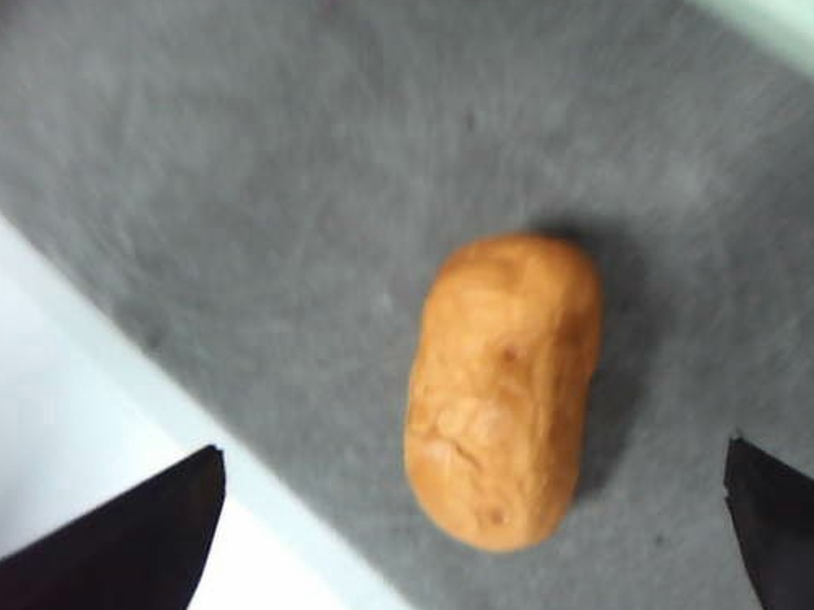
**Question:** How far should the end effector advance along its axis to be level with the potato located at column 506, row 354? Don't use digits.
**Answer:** seven centimetres

